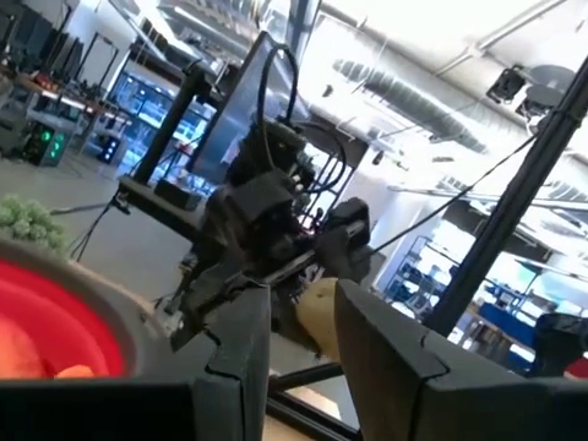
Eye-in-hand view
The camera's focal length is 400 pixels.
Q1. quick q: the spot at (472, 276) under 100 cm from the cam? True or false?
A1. True.

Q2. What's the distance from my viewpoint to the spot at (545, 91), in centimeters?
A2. 341.2 cm.

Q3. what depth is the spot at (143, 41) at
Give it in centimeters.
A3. 524.7 cm.

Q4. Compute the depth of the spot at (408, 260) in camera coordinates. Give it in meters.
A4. 5.470 m.

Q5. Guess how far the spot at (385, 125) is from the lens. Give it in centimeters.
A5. 532.3 cm.

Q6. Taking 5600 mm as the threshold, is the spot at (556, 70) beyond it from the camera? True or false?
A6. False.

